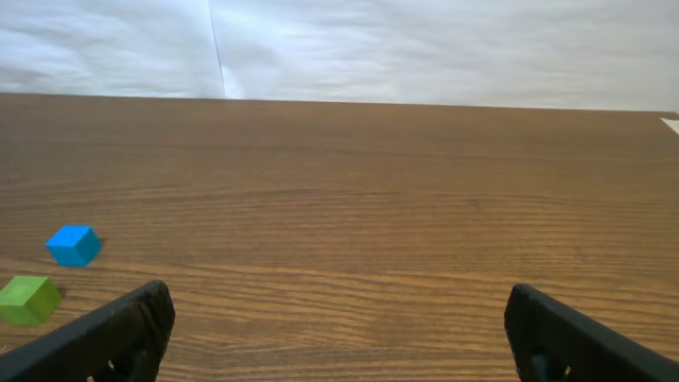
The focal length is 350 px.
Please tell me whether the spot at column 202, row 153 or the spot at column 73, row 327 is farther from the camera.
The spot at column 202, row 153
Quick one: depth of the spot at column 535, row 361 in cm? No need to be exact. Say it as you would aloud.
Eight centimetres
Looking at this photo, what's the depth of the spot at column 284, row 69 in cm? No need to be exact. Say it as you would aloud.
Fifty-nine centimetres
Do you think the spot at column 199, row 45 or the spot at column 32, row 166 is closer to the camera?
The spot at column 32, row 166
